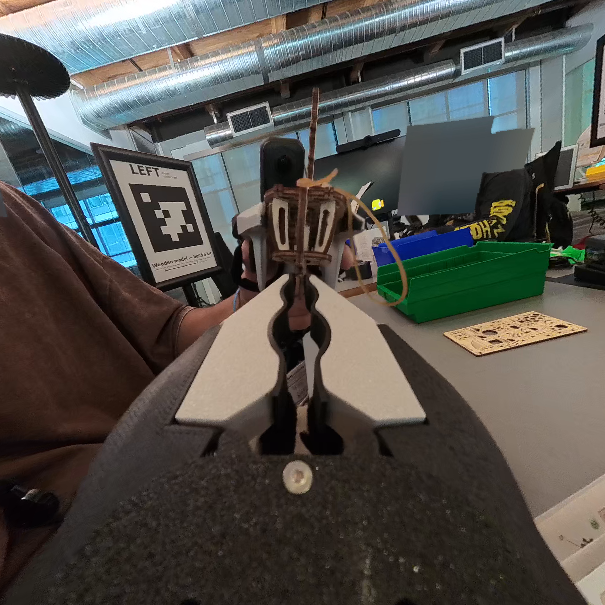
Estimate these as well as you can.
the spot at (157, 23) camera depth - 7.0 ft.
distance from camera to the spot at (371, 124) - 15.1 ft.
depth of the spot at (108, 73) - 10.3 ft.
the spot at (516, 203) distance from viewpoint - 3.5 ft.
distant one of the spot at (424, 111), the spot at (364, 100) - The spot at (424, 111).
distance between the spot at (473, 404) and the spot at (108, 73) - 15.9 ft.
